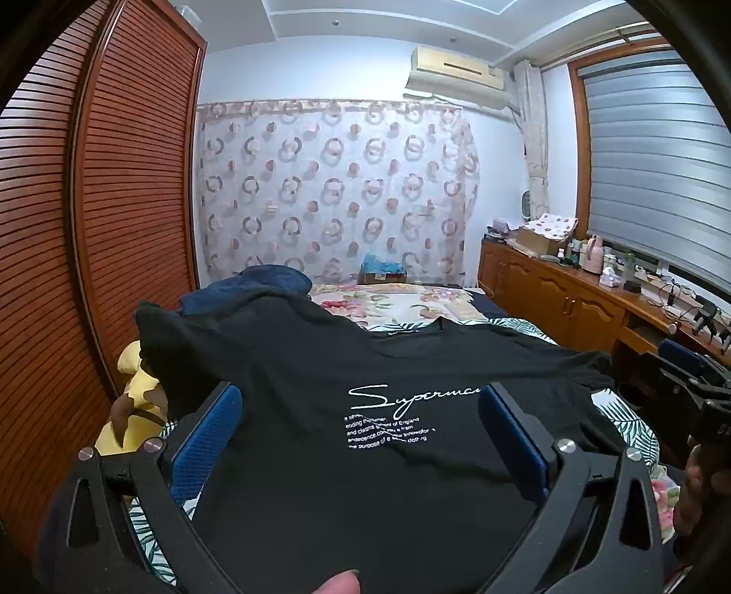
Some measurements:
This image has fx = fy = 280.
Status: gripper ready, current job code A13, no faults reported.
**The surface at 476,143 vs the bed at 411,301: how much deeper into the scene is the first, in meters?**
0.5 m.

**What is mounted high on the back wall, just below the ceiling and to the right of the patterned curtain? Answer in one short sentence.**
It is an air conditioner.

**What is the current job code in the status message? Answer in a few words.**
Job code A13

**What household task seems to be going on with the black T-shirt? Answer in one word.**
Folding

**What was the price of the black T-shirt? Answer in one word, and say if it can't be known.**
Unknown

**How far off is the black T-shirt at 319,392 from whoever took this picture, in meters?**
0.3 m.

